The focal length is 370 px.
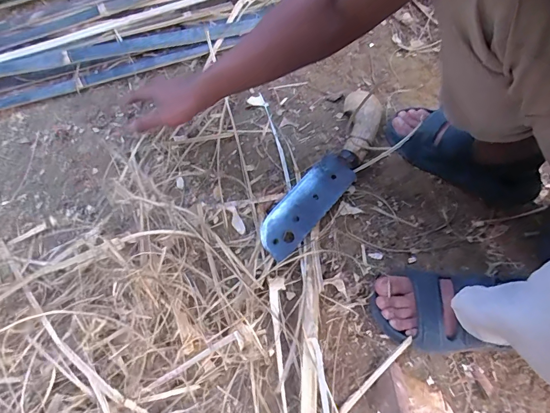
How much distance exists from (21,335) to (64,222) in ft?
0.616

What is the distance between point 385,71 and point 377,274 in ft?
1.490

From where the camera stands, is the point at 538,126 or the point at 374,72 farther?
the point at 374,72

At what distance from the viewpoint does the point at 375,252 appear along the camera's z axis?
0.615 m

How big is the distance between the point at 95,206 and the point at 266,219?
0.993 ft

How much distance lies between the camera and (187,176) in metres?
0.658

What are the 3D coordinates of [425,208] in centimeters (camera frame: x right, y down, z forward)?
(26.4, 0.4, 64.8)

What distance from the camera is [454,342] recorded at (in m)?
0.515

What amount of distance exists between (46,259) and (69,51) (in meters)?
0.433

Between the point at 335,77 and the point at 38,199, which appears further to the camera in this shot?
the point at 335,77

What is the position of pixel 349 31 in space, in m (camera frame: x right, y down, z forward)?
(0.089, -0.209, 0.441)

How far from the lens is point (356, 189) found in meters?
0.658

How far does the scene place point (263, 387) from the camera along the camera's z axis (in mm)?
528

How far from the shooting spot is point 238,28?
80.4 cm

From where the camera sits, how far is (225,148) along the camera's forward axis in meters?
0.696

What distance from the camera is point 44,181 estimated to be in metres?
0.669

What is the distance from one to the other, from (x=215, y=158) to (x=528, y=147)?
0.506m

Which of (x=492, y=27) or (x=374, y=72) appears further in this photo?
(x=374, y=72)

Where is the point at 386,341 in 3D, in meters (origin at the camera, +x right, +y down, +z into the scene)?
(0.169, 0.204, 0.561)

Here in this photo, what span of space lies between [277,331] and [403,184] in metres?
0.344

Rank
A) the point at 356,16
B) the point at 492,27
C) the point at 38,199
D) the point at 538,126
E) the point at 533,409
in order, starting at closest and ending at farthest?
the point at 492,27, the point at 538,126, the point at 356,16, the point at 533,409, the point at 38,199

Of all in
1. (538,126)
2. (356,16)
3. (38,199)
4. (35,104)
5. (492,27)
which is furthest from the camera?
(35,104)

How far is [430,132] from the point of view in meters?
0.647
